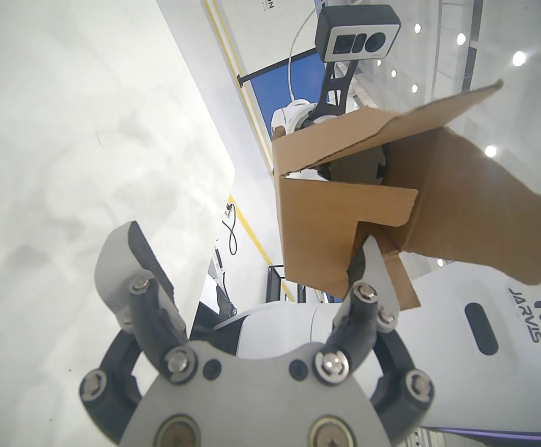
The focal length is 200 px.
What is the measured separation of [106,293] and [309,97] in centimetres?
316.6

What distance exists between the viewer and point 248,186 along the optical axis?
2422 mm

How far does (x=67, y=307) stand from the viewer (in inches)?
7.77

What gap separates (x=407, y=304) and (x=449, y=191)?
0.235ft

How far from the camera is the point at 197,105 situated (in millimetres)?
492

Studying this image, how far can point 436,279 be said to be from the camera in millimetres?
332

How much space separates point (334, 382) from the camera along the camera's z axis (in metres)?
0.052

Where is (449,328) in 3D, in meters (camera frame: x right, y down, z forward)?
(0.279, 0.147, 0.274)

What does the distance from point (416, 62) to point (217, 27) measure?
416.1 cm

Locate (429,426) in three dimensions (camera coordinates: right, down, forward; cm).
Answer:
(25.9, 30.1, 26.7)

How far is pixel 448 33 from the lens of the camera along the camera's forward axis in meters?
2.938

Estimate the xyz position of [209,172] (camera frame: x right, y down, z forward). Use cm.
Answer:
(-12.4, -13.9, 51.5)

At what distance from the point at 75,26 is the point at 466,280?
0.655 metres

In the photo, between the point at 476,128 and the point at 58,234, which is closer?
the point at 58,234

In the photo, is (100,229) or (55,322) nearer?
(55,322)

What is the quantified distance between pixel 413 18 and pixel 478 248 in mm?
5968

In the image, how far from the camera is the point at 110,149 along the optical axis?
0.266 metres

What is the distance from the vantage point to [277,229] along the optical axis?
131.25 inches

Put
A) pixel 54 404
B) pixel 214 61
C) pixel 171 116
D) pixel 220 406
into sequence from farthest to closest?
pixel 214 61
pixel 171 116
pixel 54 404
pixel 220 406

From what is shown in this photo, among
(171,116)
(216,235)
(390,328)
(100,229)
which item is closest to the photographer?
(390,328)

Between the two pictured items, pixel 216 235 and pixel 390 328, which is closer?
pixel 390 328

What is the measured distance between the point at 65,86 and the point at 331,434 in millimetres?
367

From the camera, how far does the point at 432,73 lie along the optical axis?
3.524 metres
